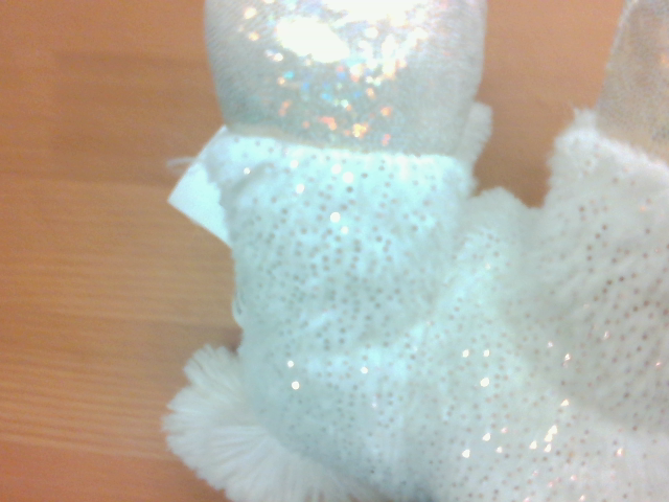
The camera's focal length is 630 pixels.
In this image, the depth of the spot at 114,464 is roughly 7 in.
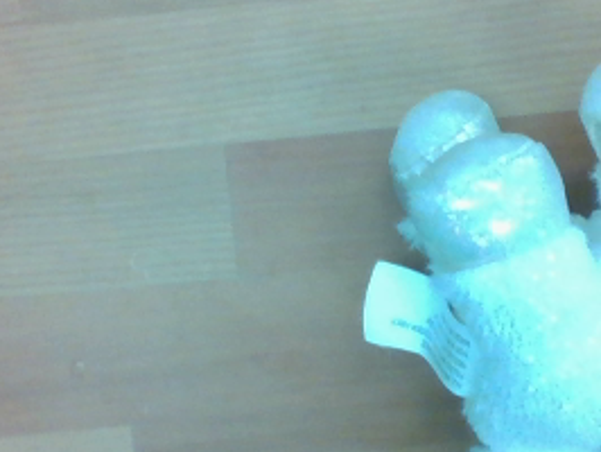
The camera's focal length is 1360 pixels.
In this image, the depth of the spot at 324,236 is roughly 16 in.
